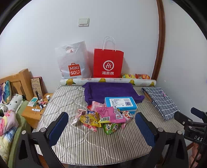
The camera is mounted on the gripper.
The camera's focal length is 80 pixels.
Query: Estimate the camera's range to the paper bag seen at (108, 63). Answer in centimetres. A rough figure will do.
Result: Maybe 60 centimetres.
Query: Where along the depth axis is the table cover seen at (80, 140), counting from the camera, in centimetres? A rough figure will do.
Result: About 24 centimetres from the camera.
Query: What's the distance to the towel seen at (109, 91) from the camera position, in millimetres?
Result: The camera is 559 millimetres from the towel seen at (109, 91).
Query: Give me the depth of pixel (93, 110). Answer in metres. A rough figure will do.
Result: 0.33 metres, roughly.
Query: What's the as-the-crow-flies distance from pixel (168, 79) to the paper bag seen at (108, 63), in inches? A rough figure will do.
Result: Around 25 inches.
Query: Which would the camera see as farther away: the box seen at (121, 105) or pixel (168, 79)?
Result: Pixel (168, 79), by depth.
